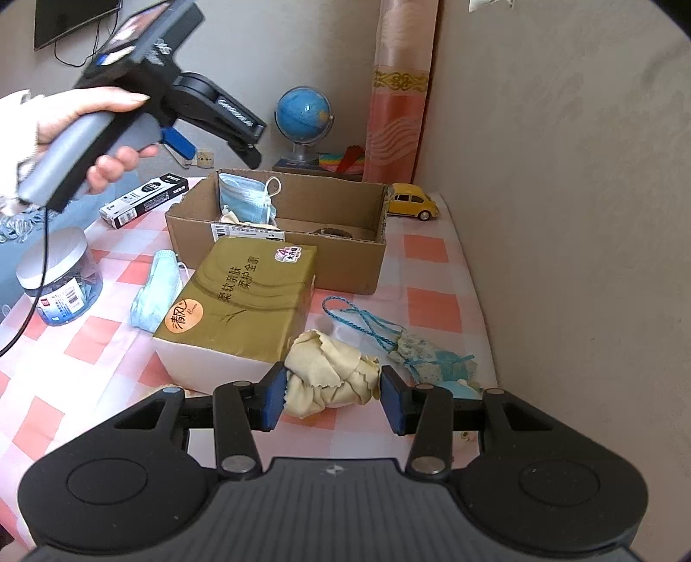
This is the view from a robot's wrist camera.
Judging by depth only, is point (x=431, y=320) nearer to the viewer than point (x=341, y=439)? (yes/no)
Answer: no
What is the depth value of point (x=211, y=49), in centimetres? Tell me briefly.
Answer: Along the camera's viewing axis, point (x=211, y=49) is 94.5 cm out.
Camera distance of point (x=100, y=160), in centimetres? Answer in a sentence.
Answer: The distance from the camera to point (x=100, y=160) comes out to 17.1 cm.
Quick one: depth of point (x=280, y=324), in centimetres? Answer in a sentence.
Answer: As far as I can tell, point (x=280, y=324) is 21.1 cm from the camera.
